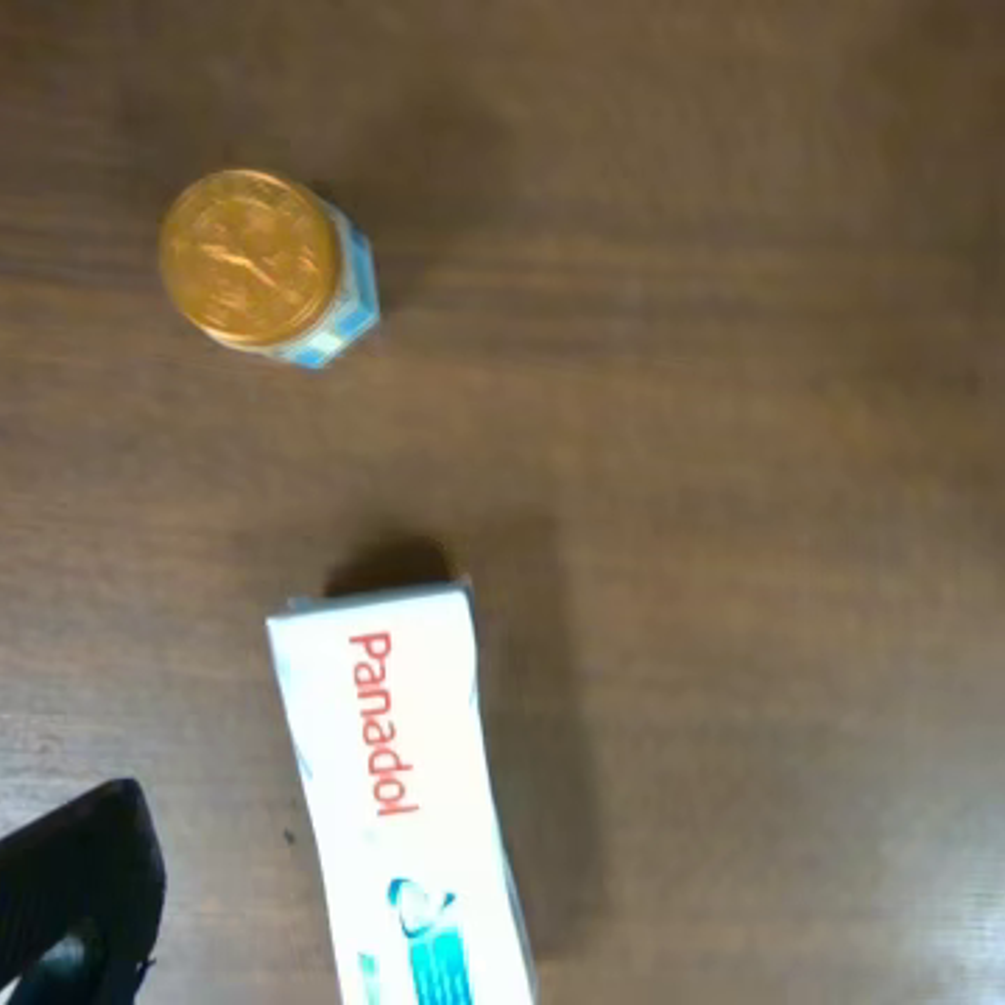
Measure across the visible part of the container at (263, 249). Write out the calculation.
Real span ≈ 3.9 cm
Edge pixels: (231, 348), (309, 193)
Span in pixels = √((309 − 231)² + (348 − 193)²) = 174 px
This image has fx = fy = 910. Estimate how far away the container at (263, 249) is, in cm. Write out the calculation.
Distance from the camera = focal length × real span ÷ span in pixels = 910 × 3.9 ÷ 174 = 20.4 cm
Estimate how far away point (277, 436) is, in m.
0.254
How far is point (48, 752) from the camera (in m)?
0.257
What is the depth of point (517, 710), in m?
0.261
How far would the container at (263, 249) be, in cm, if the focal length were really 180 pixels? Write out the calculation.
Distance from the camera = focal length × real span ÷ span in pixels = 180 × 3.9 ÷ 174 = 4.0 cm
